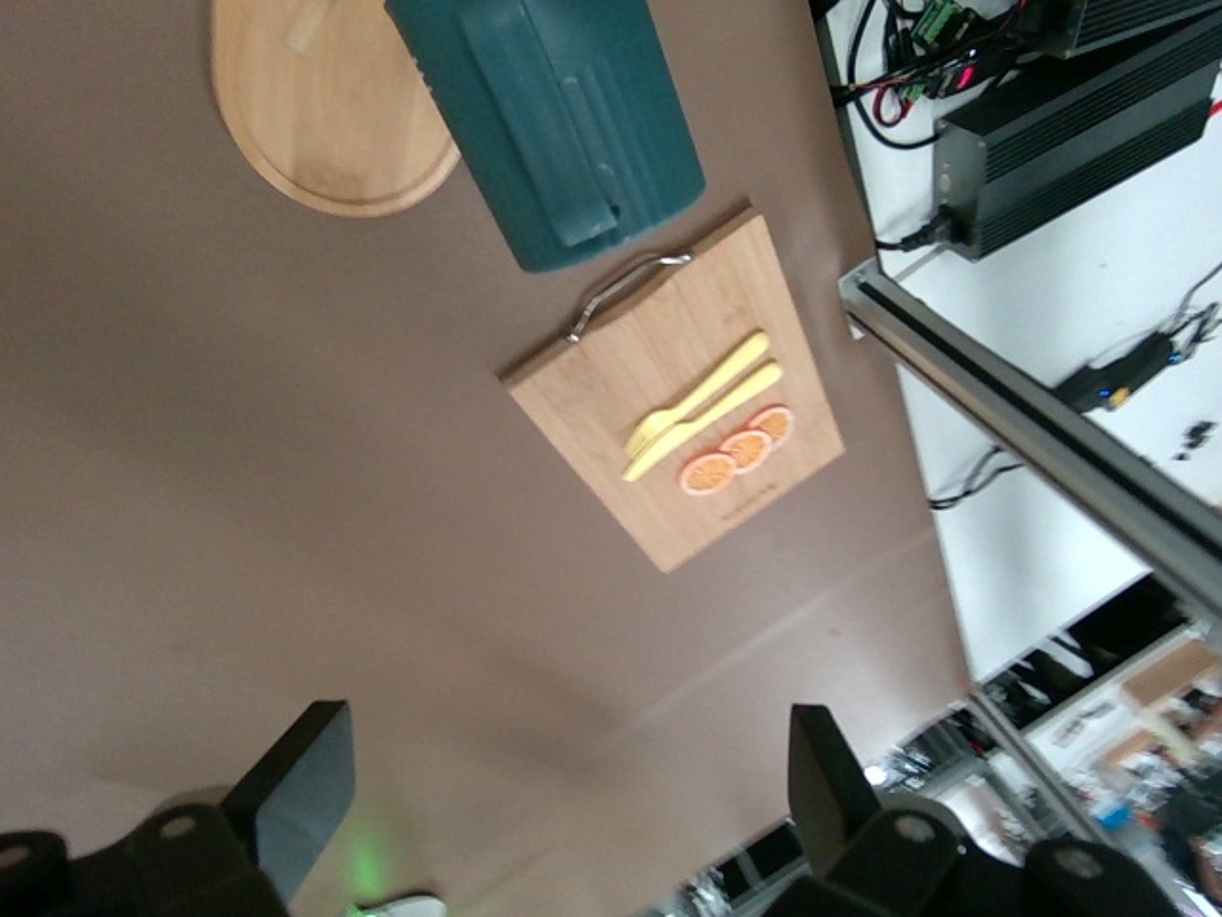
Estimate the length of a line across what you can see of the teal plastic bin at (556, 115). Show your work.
True size ≈ 6.9 cm
Opposite edges: (459, 146), (659, 44)
Size in pixels = √((659 - 459)² + (146 - 44)²) = 225 px
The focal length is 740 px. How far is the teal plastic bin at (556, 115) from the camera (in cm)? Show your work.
Distance from the camera = focal length × true size / size in pixels = 740 × 6.9 / 225 = 22.7 cm
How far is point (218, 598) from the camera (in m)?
0.610
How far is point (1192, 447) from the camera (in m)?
1.231
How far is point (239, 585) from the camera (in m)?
0.610
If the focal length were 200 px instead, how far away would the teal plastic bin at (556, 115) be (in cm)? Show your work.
Distance from the camera = focal length × true size / size in pixels = 200 × 6.9 / 225 = 6.1 cm
